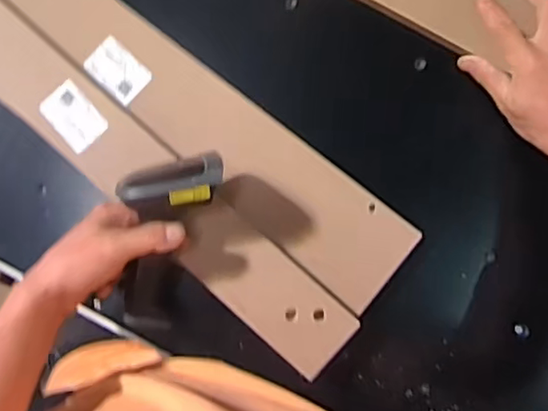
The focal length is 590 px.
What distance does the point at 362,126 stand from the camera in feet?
2.035

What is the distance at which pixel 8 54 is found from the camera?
0.545 meters

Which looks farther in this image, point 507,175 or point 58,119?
point 507,175

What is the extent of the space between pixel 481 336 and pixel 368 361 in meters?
0.114

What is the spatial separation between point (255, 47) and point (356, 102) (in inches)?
4.58

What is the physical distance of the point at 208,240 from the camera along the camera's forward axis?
0.556 metres

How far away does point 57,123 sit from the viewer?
0.543m

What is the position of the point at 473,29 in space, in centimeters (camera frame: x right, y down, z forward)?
(18.5, -16.8, 59.5)

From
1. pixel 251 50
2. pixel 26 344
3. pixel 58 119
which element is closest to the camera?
pixel 26 344

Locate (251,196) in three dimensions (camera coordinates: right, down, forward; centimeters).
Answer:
(-2.3, -0.9, 57.5)

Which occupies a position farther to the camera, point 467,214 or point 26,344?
point 467,214

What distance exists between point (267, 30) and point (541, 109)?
0.853 feet

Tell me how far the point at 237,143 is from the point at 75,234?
18.1 cm

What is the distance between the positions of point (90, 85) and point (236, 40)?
0.157 m

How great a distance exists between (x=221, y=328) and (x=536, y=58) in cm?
37.9

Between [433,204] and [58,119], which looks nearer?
[58,119]

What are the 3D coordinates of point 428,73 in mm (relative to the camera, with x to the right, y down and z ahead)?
(148, -131, 612)

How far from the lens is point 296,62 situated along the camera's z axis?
0.614 m

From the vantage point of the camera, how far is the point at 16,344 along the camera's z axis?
0.465 metres

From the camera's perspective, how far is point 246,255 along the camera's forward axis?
22.23 inches

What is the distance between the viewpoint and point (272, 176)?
1.907ft

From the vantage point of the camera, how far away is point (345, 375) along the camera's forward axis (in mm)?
595

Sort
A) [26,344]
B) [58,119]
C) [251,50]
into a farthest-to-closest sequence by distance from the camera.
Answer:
[251,50]
[58,119]
[26,344]
